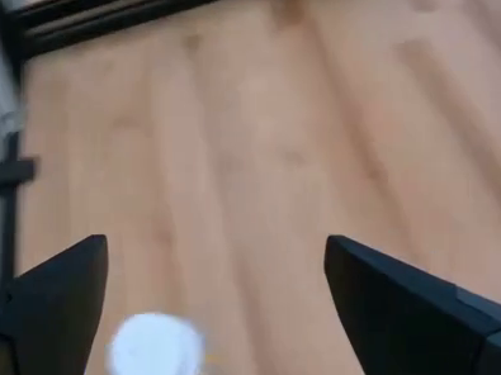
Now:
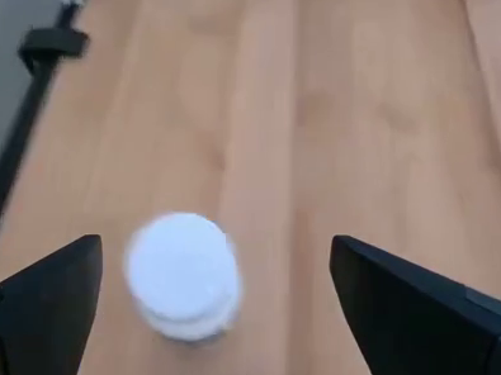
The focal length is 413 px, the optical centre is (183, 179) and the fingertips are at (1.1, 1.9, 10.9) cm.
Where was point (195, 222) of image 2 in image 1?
[154, 320]
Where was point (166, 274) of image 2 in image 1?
[143, 365]
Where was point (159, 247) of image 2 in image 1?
[133, 344]
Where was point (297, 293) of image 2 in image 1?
[253, 329]
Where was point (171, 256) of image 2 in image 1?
[143, 351]
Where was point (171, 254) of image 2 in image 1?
[143, 349]
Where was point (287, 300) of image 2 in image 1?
[246, 338]
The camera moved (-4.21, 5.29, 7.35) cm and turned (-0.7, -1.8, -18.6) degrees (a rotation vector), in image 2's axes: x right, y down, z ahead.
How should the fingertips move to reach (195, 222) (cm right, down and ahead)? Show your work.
Same point in image 1: (154, 320)
Lens distortion: small
Corrected for the turn = (154, 320) rotated by (0.7, 1.8, 18.6) degrees = (125, 300)
Parallax in y = 300 − 222 = 78 px
Pixels from centre = 300 − 179 = 121 px
Depth = (focal length × move down − pixels from centre × move ahead) / parallax = (413 × 5.29 − 121 × 7.35) / 78 = (2184.77 − 889.35) / 78 = 1295.42 / 78 = 16.6 cm
Right of the camera = (x − centre x) × depth / focal length = (195 − 183) × 16.6 / 413 = 0.5 cm
Down from the camera = (y − centre y) × depth / focal length = (222 − 179) × 16.6 / 413 = 1.7 cm
From the fingertips = (right, down, depth) − fingertips = (0.5, 1.7, 16.6) − (1.1, 1.9, 10.9) = (-0.6, -0.2, 5.7) cm
Would closing now pinch that exact spot? no
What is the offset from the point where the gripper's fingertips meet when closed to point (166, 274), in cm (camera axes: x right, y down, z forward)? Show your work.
Same point in image 1: (143, 365)
Lens distortion: small
Corrected for the turn = (143, 365) rotated by (0.7, 1.8, 18.6) degrees = (100, 338)
Parallax in x = 100 − 166 = -66 px
Pixels from centre = 100 − 183 = -83 px
Depth = (focal length × move right − pixels from centre × move ahead) / parallax = (413 × (-4.21) − (-83) × 7.35) / (-66) = (-1738.73 − (-610.05)) / (-66) = -1128.68 / (-66) = 17.1 cm
Right of the camera = (x − centre x) × depth / focal length = (166 − 183) × 17.1 / 413 = -0.7 cm
Down from the camera = (y − centre y) × depth / focal length = (274 − 179) × 17.1 / 413 = 3.9 cm
From the fingertips = (right, down, depth) − fingertips = (-0.7, 3.9, 17.1) − (1.1, 1.9, 10.9) = (-1.8, 2.0, 6.2) cm
Would closing now pinch that exact spot? no
